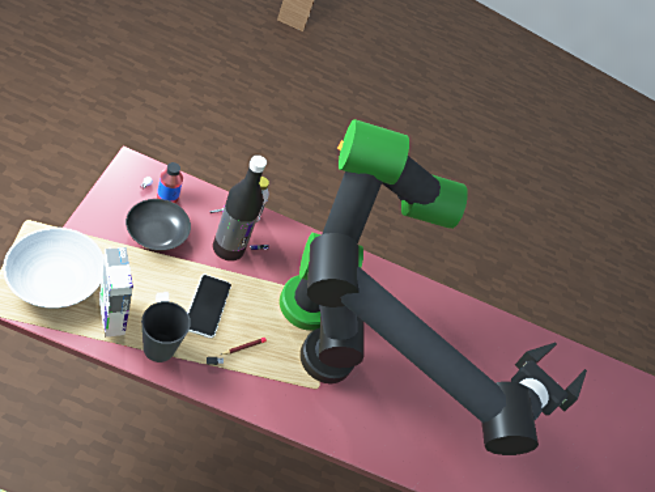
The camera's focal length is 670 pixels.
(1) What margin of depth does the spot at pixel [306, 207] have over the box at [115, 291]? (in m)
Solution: approx. 1.61 m
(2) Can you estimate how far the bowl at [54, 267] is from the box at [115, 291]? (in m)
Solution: approx. 0.26 m
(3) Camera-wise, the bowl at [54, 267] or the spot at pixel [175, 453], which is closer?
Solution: the bowl at [54, 267]
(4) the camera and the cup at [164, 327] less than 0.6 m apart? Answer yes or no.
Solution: no
